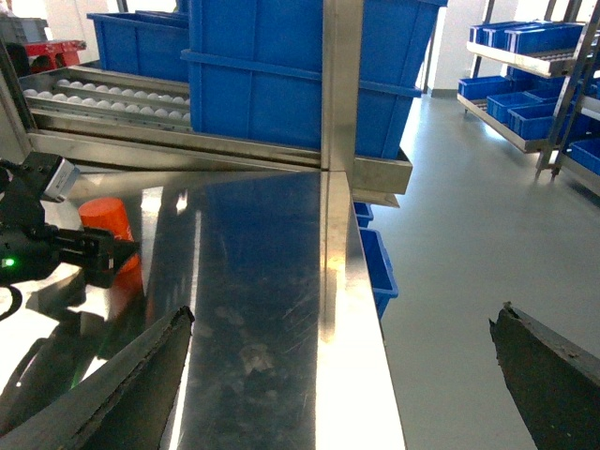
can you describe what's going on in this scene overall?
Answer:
it looks like a simulated work area with a dark, shiny table that has metallic edges, and blue bins and racks around it on a plain grey floor. on the left a black robotic hand is by a rounded orange object, and two dark gripper fingers poke in at the bottom of the view.
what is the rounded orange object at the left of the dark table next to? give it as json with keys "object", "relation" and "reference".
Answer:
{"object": "rounded orange object", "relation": "next to", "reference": "black robotic hand"}
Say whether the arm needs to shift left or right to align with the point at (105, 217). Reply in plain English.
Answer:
From what I can see, left.
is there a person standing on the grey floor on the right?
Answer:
no, there's nobody standing there.
